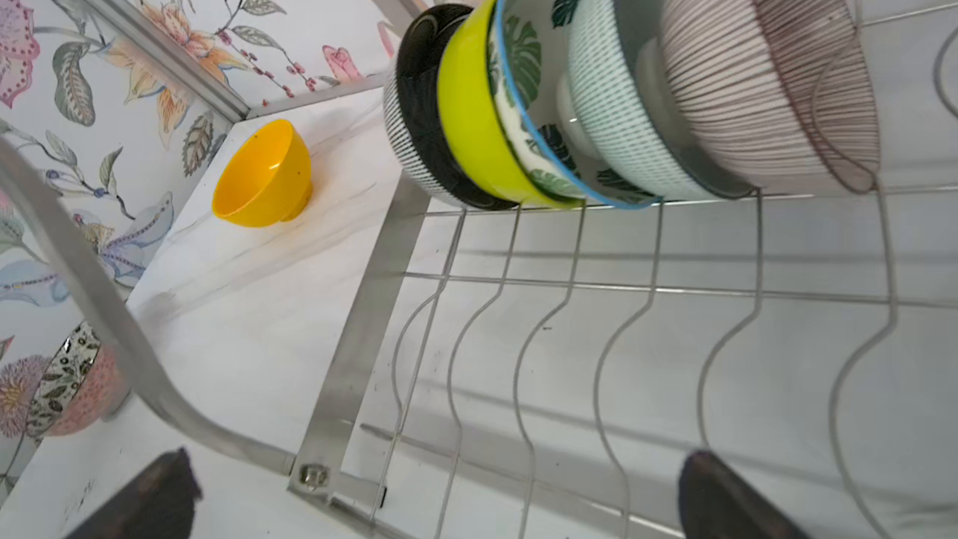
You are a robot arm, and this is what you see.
- What is the Euclidean distance from the gripper fingertips to the pale green bowl located at <607, 97>, in centimeters?
- The distance separating the pale green bowl located at <607, 97> from the fingertips is 14.4cm.
- Where does the pinkish ribbed bowl located at <754, 43> sit relative to the end effector, in its frame, along all three axes, in centimeters?
- The fingertips will meet the pinkish ribbed bowl located at <754, 43> after a gripper-frame move of 10.0cm to the right, 5.8cm up and 9.2cm forward.
- If the jaws kept going straight ahead, would they pass within 4cm of the dark striped bowl located at <419, 83>? Yes or no?
- Yes
- If the end effector travels 9cm straight along where it's pointed, does it stop short of the dark striped bowl located at <419, 83>? Yes or no?
- Yes
